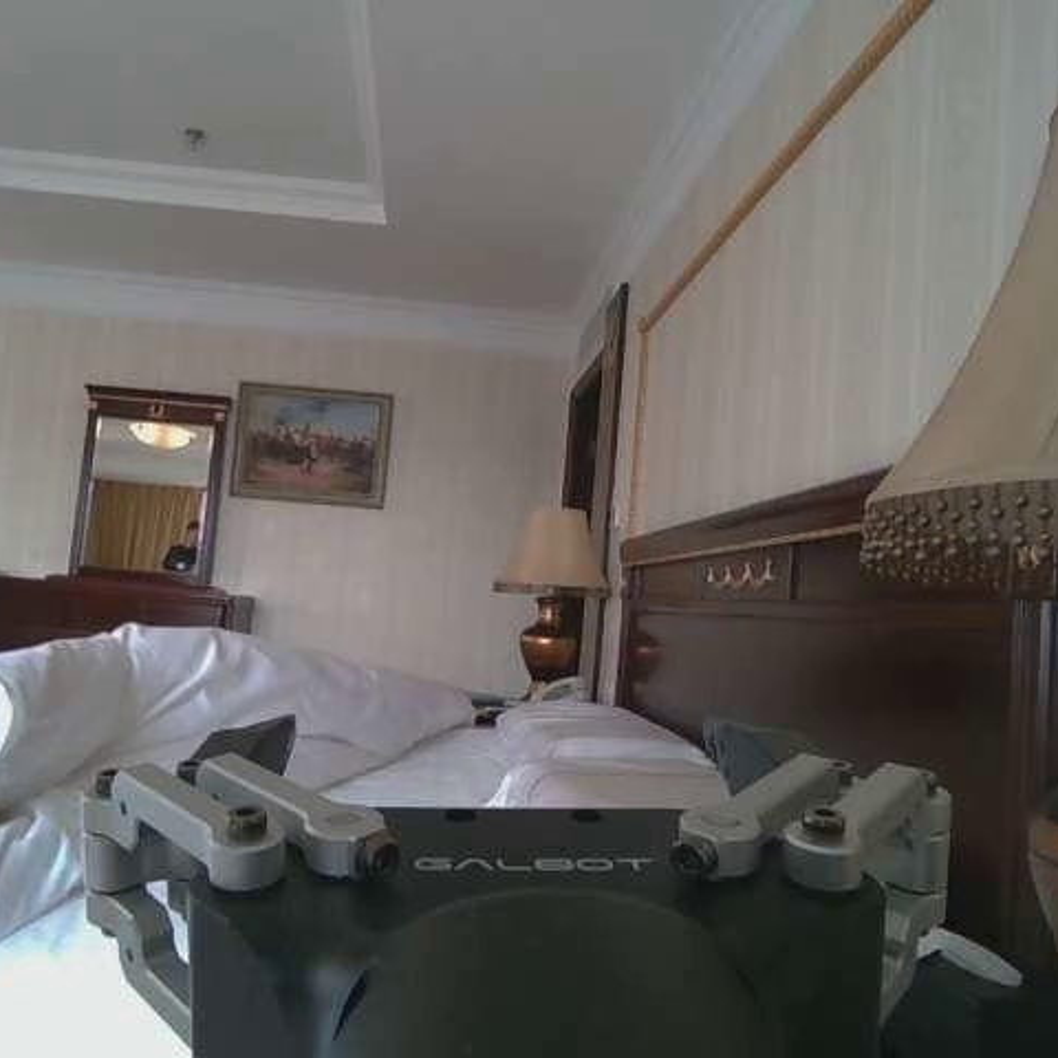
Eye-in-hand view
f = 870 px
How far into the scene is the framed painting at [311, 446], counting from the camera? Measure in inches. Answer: about 173.1 inches
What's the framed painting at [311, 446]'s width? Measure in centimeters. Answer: about 74.8 centimeters
